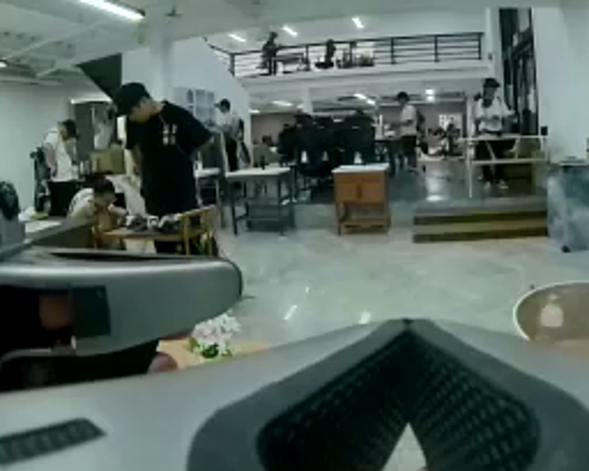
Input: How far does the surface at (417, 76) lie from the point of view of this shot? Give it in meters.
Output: 4.397
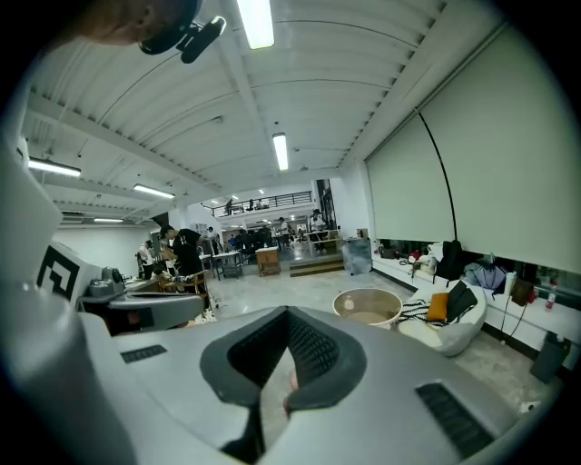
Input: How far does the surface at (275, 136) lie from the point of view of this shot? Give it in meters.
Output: 1.685
